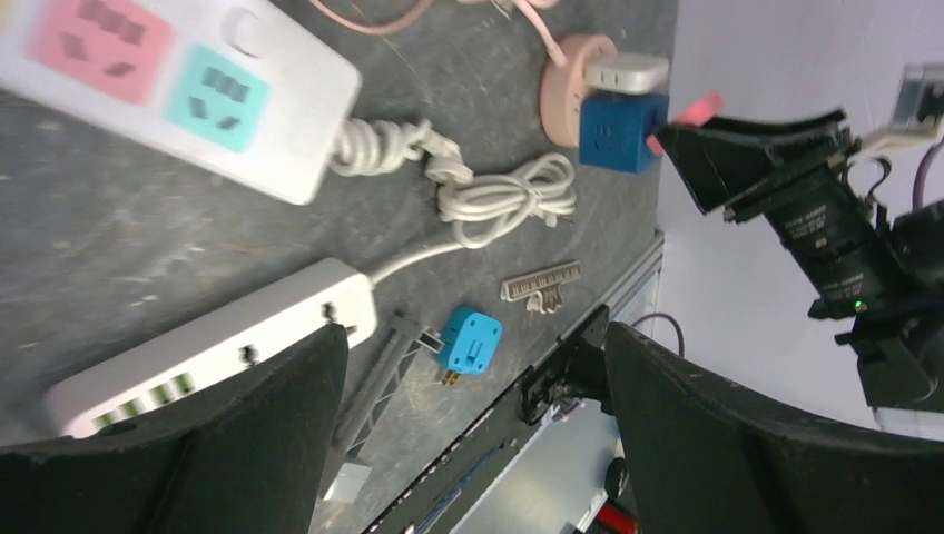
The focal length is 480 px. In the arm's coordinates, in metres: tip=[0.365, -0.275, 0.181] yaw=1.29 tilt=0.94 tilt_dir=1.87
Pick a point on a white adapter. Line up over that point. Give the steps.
White adapter: at (244, 333)
Spot straight below the gripper: (230, 218)
Offset right in the picture: about -0.017 m, after correcting for the viewing angle (in raw pixels, the point is right of the landing spot)
Offset up in the picture: about -0.051 m
Picture right, in the arm's axes = (cos(yaw), sin(yaw)) = (cos(1.29), sin(1.29)) = (0.277, 0.961)
Picture up, in the arm's axes = (-sin(yaw), cos(yaw)) = (-0.961, 0.277)
Move = offset right * picture right + offset up * picture up = -0.017 * (0.277, 0.961) + (-0.051) * (-0.961, 0.277) = (0.044, -0.030) m
New position = tip + move = (0.365, -0.275) + (0.044, -0.030) = (0.409, -0.305) m
Length of the move = sqrt(0.044^2 + (-0.030)^2) = 0.053 m
Lined up to begin with (within 0.02 m)? 0.053 >= 0.02, so no
